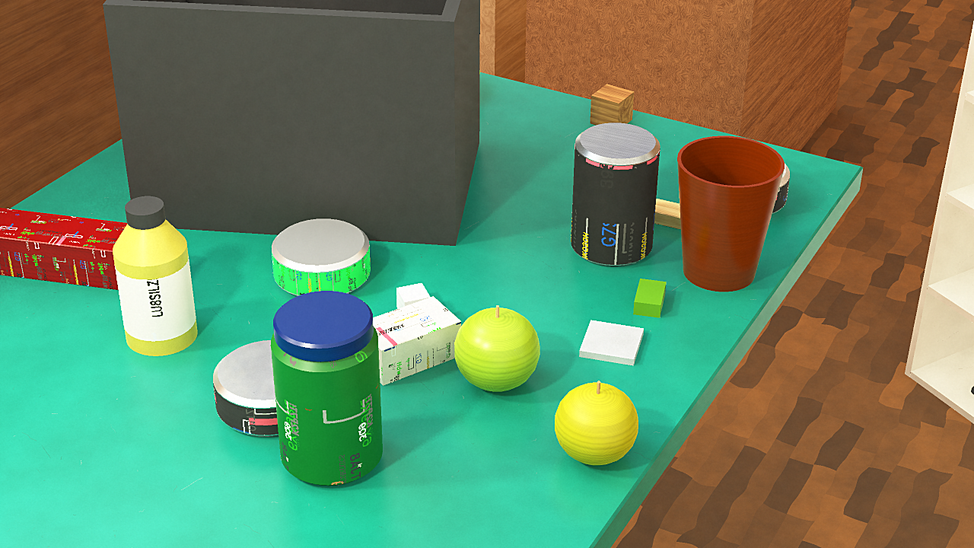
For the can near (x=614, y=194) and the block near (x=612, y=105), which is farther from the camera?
the block

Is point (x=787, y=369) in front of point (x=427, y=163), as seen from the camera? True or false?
false

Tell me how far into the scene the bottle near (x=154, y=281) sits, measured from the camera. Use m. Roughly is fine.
1.2 m

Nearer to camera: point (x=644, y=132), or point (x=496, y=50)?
point (x=644, y=132)

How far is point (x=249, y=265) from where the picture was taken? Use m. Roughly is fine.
1.4 m

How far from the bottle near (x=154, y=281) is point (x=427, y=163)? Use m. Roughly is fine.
0.3 m

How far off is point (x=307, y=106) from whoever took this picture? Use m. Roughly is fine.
1.3 m

